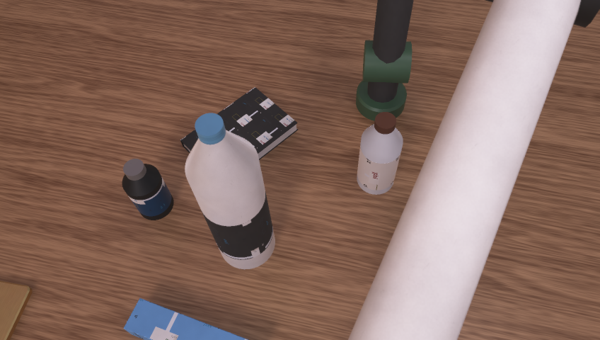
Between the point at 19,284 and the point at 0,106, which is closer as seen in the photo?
the point at 19,284

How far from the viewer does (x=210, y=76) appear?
3.182 feet

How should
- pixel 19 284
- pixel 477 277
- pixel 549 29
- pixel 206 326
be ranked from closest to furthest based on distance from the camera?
pixel 477 277, pixel 549 29, pixel 206 326, pixel 19 284

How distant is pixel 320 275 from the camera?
750 millimetres

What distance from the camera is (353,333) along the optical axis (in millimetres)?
230

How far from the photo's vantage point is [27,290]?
74.3 cm

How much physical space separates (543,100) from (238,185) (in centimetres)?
36.6

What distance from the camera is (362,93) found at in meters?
0.888

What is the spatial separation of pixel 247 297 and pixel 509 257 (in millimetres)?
402

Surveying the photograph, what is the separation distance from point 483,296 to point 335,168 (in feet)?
1.005

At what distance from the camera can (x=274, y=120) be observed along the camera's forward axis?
0.881m

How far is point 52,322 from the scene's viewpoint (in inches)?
28.68

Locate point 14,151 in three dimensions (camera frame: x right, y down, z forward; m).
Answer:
(-0.515, -0.033, 0.893)

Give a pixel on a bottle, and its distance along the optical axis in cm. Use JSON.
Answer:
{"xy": [379, 154], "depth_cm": 72.2}

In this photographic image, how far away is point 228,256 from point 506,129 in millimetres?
549

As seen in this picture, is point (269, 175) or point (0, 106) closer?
point (269, 175)

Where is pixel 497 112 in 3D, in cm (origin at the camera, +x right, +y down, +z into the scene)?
(9.7, -2.8, 24.2)

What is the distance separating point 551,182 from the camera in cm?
81.8
